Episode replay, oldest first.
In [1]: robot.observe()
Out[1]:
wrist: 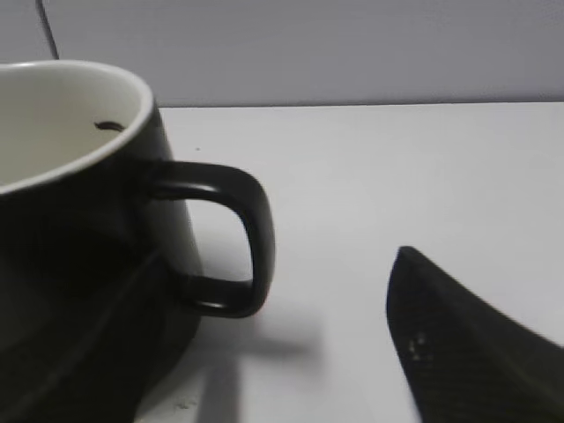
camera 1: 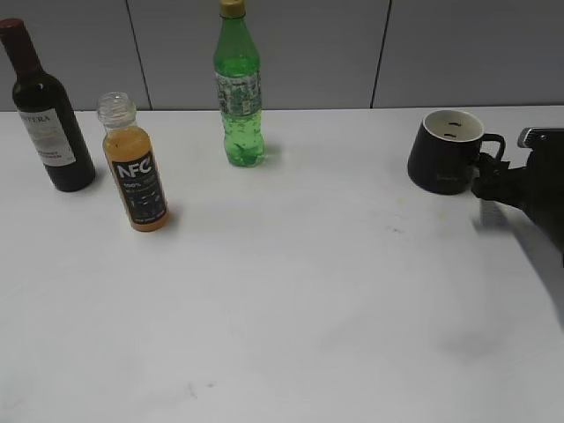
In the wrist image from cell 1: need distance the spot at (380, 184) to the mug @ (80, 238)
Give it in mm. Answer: 164 millimetres
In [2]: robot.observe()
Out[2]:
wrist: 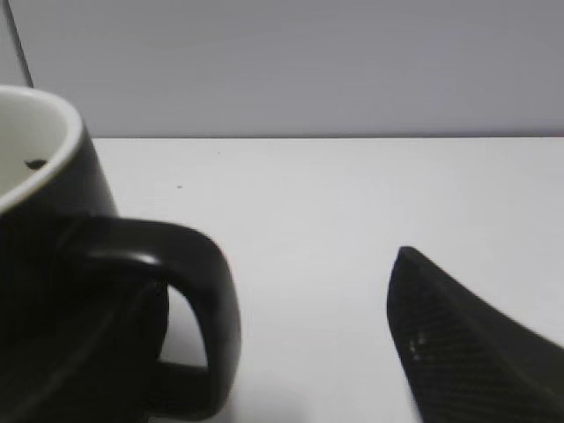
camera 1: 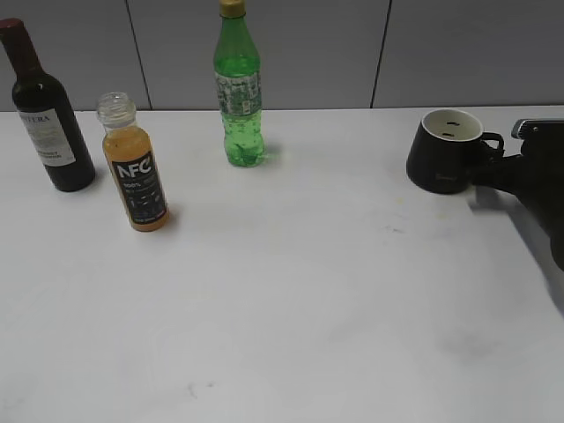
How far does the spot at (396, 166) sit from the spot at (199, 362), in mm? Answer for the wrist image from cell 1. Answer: 150 millimetres
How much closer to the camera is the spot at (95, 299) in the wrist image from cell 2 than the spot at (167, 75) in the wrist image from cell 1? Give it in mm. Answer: 209 millimetres
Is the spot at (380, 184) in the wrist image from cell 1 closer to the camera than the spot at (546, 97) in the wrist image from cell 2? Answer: Yes
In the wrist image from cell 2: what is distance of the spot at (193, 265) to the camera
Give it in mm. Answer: 79 millimetres
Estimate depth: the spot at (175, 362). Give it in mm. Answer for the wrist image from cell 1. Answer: 146 millimetres
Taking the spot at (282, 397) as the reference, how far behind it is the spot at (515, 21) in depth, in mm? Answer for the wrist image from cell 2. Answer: 114 millimetres
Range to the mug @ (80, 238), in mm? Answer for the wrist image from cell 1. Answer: 99 millimetres
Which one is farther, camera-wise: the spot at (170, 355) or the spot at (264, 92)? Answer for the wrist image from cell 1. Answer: The spot at (264, 92)
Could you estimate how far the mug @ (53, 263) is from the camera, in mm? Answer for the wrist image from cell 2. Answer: 79 millimetres
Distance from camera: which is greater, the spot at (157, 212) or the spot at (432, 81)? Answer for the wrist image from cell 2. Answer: The spot at (432, 81)
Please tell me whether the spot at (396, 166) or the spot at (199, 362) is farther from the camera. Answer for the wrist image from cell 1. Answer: The spot at (396, 166)
